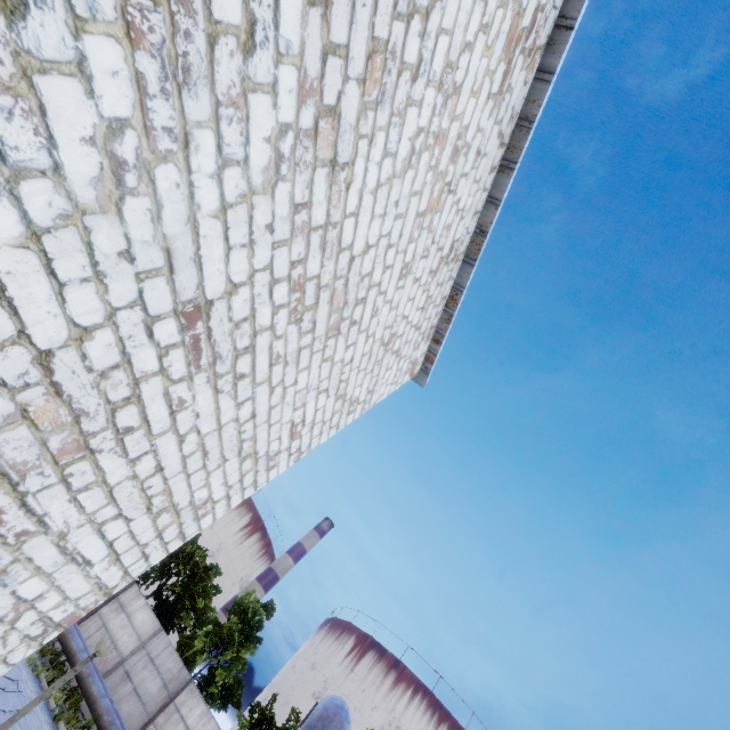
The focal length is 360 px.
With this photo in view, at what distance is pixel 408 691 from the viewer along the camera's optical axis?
66.6 meters

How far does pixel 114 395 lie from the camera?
10.7 feet

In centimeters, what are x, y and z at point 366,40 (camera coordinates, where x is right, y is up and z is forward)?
(1, 281, 316)

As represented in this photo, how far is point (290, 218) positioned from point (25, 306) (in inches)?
86.8

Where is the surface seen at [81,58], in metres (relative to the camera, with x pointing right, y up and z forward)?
(-1.53, 1.65, 1.97)

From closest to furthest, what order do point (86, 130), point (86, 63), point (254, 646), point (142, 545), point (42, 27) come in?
point (42, 27), point (86, 63), point (86, 130), point (142, 545), point (254, 646)

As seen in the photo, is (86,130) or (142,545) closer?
(86,130)

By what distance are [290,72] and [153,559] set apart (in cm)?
611

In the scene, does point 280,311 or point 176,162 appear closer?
point 176,162

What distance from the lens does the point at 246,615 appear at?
21859 mm

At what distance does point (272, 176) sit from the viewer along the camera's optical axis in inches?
126

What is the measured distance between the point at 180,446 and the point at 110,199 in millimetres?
2841

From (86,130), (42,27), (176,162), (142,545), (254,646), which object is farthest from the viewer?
(254,646)

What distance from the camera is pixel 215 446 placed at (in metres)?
4.81

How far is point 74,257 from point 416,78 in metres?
3.65

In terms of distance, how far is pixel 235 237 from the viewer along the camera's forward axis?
329 centimetres

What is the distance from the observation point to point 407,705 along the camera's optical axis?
6500 centimetres

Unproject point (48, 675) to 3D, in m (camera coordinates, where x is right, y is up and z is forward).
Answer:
(-12.20, -11.98, 14.07)

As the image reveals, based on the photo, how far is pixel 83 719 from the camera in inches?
615

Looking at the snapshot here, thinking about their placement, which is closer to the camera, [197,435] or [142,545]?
[197,435]

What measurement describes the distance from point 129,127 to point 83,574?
481 centimetres

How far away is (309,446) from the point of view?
7.08 meters

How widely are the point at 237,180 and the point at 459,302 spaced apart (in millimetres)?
5841
